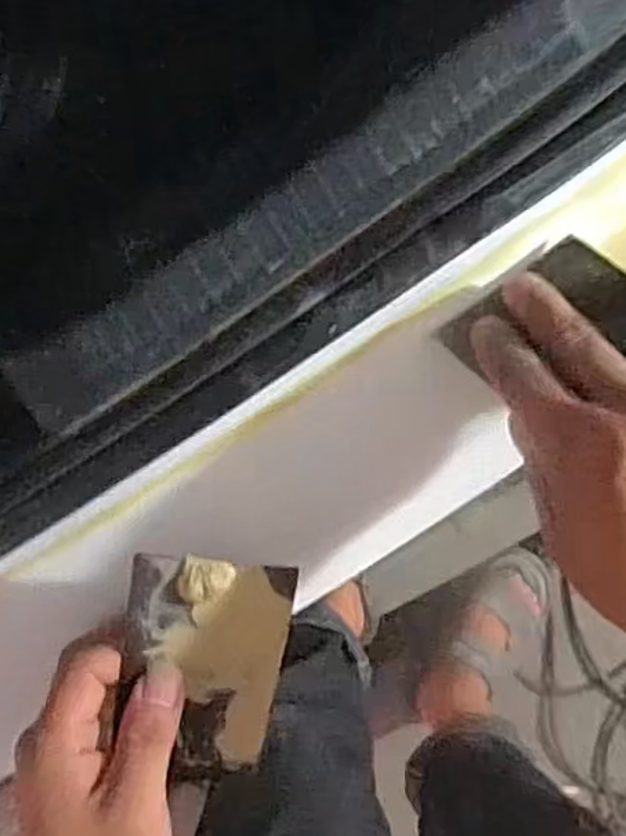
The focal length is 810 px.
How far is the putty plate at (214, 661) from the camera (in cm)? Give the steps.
Endpoints: (211, 558), (183, 782)
Actual size ≈ 10.1 cm
Size in pixels = √((211 − 183)² + (782 − 558)²) = 226 px
Depth = focal length × actual size ÷ size in pixels = 810 × 10.1 ÷ 226 = 36.2 cm
